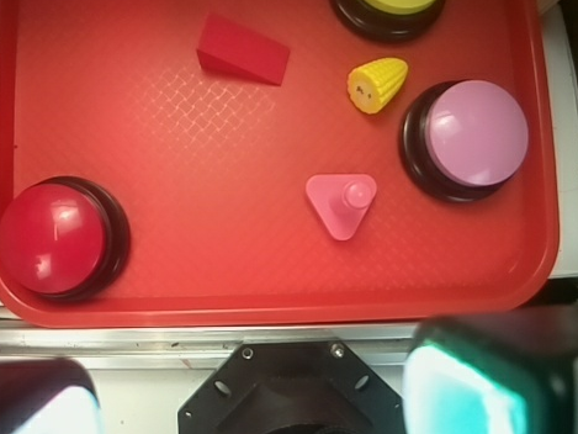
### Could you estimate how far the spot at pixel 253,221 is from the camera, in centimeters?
30cm

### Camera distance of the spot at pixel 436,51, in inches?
12in

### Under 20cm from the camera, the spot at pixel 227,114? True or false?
false

